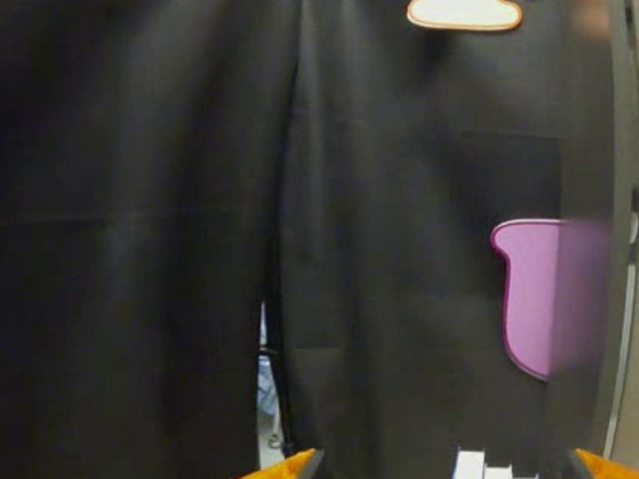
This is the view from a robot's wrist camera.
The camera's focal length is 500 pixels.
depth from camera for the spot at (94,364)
16.0 inches.
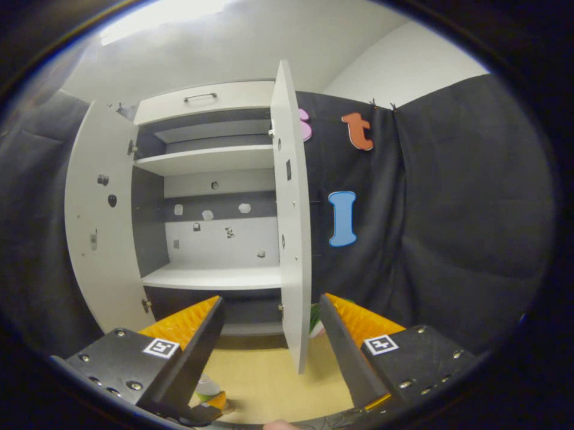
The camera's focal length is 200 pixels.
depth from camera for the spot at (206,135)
27.3 inches.
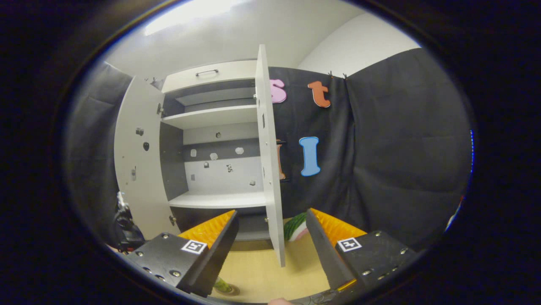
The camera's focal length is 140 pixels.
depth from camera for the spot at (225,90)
23.7 inches.
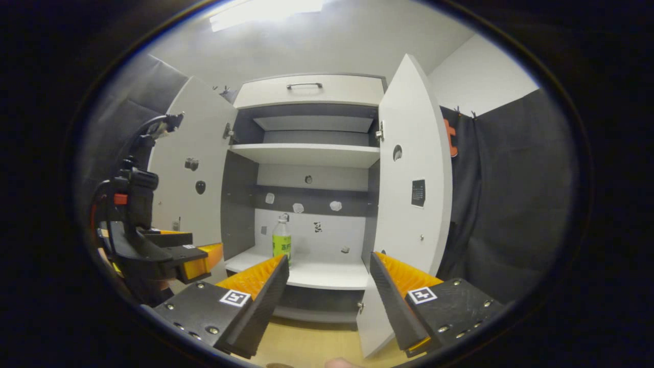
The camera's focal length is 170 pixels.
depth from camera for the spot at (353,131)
26.4 inches.
